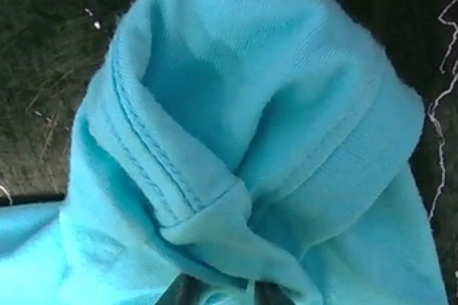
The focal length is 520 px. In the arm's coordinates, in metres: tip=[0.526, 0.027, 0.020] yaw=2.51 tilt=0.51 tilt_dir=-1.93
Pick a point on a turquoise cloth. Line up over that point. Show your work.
Turquoise cloth: at (246, 128)
Spot straight below the gripper: (224, 285)
Error right in the picture ≈ 0.007 m
Error up in the picture ≈ 0.048 m
Picture right, in the arm's axes = (cos(yaw), sin(yaw)) = (cos(2.51), sin(2.51)) = (-0.807, 0.590)
Picture up, in the arm's axes = (-sin(yaw), cos(yaw)) = (-0.590, -0.807)
Move = error right × picture right + error up × picture up = 0.007 × (-0.807, 0.590) + 0.048 × (-0.590, -0.807) = (-0.034, -0.035) m
Goal = tip + move = (0.526, 0.027) + (-0.034, -0.035) = (0.492, -0.008) m
Length of the move = √((-0.034)² + (-0.035)²) = 0.049 m
Lined up before the move (within 0.02 m)? 0.049 ≥ 0.02, so no
